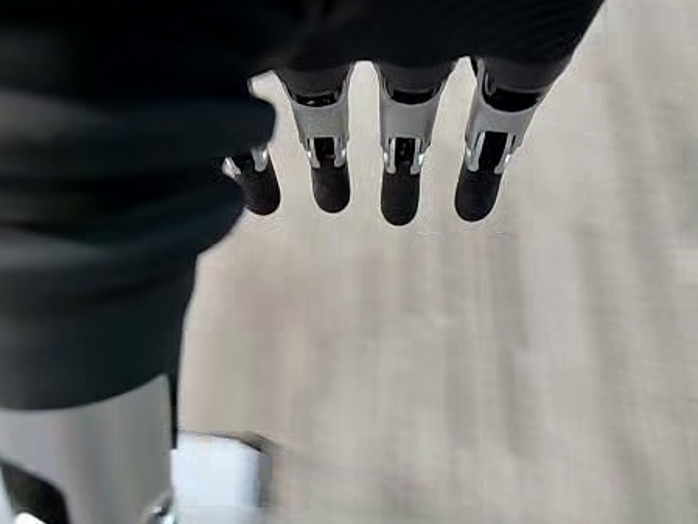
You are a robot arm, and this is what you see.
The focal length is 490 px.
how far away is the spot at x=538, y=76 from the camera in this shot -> 5in
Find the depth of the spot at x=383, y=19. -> 3in
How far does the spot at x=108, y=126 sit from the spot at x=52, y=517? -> 2in
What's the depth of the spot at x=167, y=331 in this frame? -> 3in
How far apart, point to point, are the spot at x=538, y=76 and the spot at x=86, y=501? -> 5in
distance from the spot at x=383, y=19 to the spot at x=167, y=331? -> 2in
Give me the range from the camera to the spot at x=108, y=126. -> 2in
